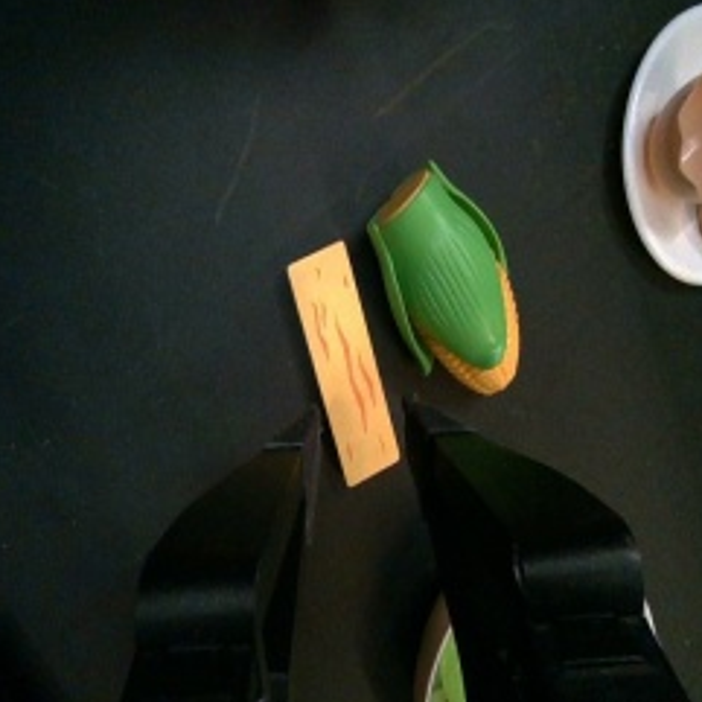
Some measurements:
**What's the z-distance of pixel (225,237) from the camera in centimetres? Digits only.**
19.6

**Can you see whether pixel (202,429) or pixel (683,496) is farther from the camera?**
pixel (683,496)

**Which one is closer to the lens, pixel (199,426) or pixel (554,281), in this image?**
pixel (199,426)

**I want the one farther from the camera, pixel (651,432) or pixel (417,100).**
pixel (651,432)

